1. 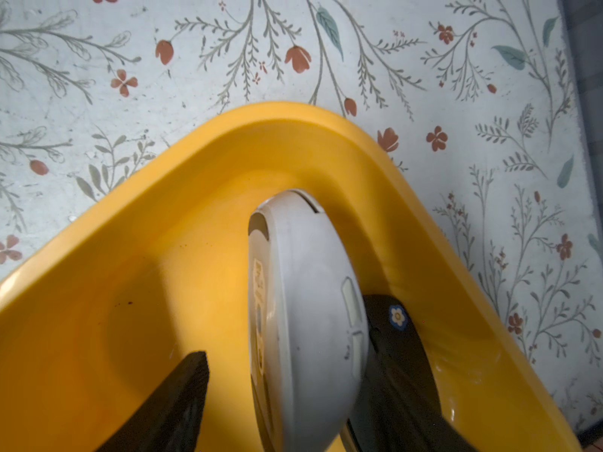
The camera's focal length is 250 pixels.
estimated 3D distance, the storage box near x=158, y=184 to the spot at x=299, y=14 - 142 millimetres.
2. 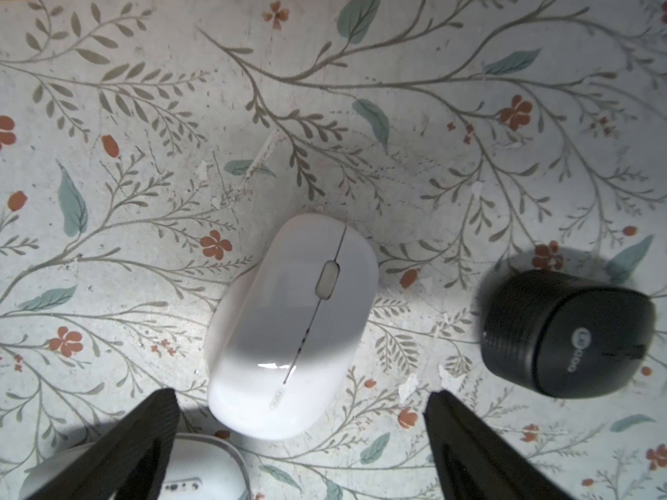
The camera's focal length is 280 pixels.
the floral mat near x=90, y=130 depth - 116 millimetres.
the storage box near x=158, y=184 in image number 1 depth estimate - 74 millimetres.
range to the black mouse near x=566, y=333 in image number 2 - 146 millimetres.
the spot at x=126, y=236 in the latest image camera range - 127 millimetres.
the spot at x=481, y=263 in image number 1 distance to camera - 196 millimetres.
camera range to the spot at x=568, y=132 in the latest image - 160 millimetres.
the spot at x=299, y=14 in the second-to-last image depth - 154 millimetres.
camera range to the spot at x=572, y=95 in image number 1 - 222 millimetres.
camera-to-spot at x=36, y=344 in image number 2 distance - 128 millimetres.
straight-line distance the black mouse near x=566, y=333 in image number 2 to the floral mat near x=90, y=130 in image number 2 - 239 millimetres.
